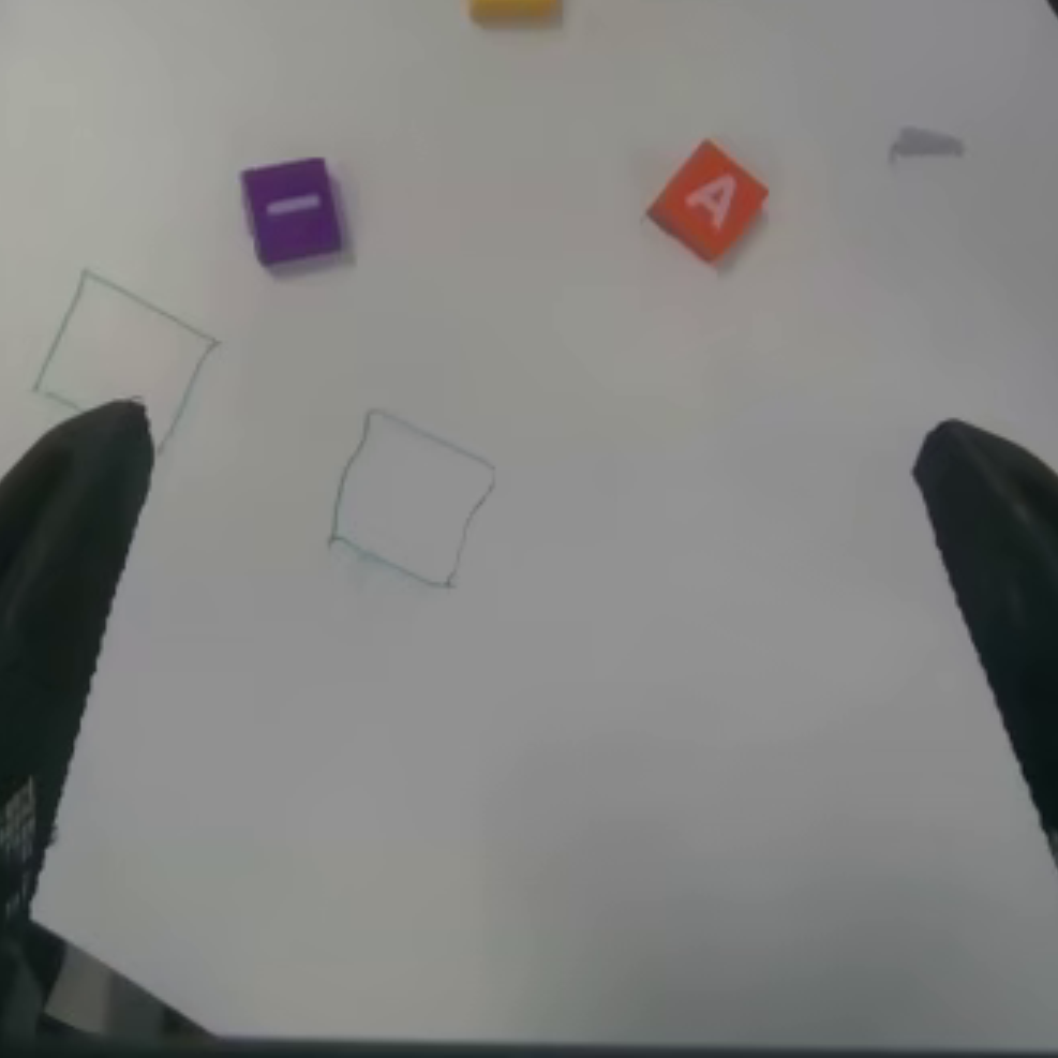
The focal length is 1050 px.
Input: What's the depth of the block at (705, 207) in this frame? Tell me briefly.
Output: It's 36.9 cm away.
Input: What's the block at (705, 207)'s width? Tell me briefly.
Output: 3.1 cm
